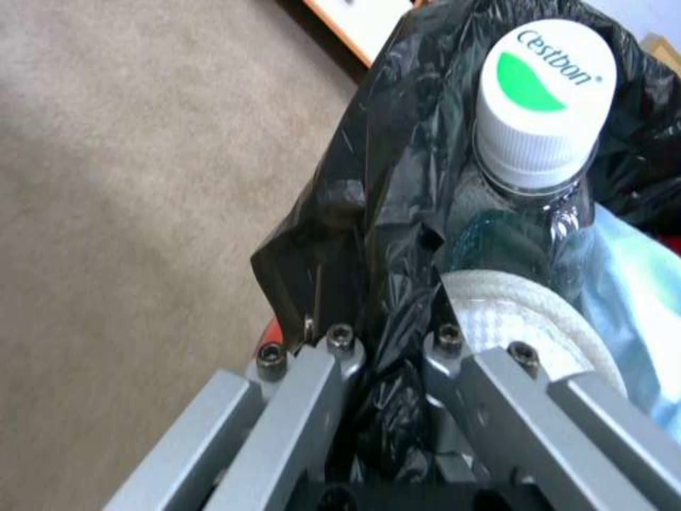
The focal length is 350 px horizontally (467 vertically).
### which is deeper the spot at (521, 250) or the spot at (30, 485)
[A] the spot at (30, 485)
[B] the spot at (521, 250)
[A]

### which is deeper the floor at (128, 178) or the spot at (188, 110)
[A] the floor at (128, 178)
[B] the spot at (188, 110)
[B]

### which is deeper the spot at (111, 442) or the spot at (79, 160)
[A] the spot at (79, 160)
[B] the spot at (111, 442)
[A]

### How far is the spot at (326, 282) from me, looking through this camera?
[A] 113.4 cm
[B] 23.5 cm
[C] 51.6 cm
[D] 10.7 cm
[D]

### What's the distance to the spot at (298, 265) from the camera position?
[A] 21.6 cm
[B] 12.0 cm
[B]

